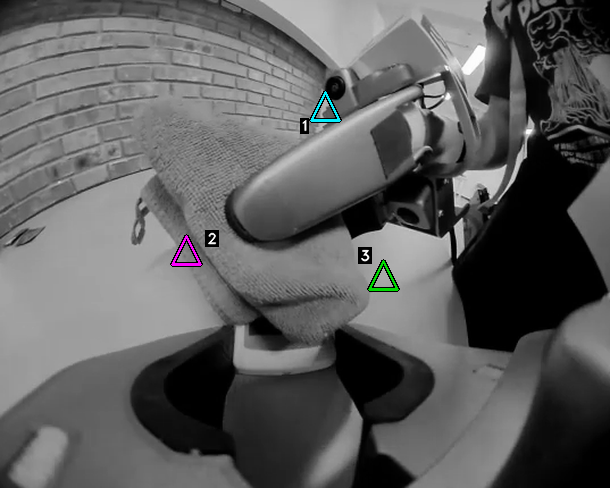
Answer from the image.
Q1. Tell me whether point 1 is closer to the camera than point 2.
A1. no

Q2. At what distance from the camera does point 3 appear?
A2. 0.172m

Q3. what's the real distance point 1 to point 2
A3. 1.609m

